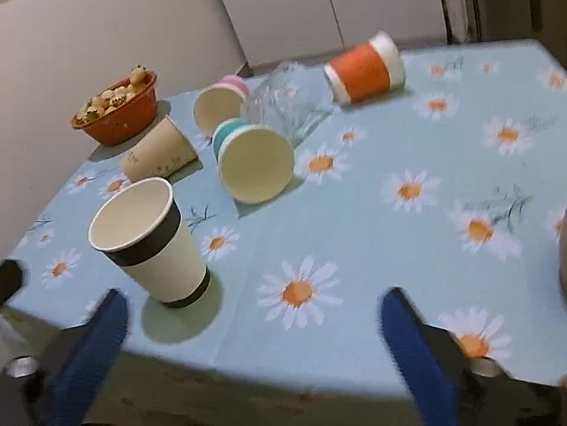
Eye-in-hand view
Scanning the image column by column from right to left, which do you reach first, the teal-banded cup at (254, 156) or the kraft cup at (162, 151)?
The teal-banded cup.
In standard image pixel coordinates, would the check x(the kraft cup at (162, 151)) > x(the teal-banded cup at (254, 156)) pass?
No.
